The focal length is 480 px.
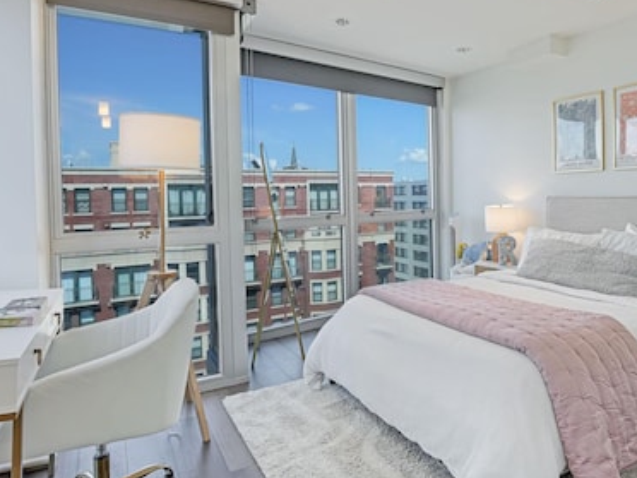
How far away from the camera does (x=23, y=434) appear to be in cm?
171

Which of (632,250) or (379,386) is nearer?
(379,386)

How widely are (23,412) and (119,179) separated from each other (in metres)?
1.84

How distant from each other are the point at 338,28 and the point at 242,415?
2869 millimetres

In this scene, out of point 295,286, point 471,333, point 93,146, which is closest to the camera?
point 471,333

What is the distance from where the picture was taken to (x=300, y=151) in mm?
4534

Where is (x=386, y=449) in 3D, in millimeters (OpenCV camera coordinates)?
(353, 1033, 2419)

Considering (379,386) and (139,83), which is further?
(139,83)

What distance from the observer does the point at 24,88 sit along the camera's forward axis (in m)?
2.55

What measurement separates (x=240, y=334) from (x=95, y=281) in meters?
0.96

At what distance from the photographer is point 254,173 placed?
4249 millimetres

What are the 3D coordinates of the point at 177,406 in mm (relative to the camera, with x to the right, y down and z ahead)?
(-502, 619, 1967)

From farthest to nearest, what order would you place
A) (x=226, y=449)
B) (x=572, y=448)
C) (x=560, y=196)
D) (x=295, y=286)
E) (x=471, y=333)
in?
(x=295, y=286) → (x=560, y=196) → (x=226, y=449) → (x=471, y=333) → (x=572, y=448)

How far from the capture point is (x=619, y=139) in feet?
11.1

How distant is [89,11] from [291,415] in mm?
2613

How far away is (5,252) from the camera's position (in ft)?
8.41

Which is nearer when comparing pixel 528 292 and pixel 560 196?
pixel 528 292

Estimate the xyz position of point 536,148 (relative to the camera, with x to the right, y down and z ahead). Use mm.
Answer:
(2039, -844, 4131)

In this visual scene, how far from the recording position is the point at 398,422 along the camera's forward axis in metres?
2.31

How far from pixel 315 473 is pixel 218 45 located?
104 inches

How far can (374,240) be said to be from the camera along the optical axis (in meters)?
4.97

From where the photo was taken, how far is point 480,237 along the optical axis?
489cm

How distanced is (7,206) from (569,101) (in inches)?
155
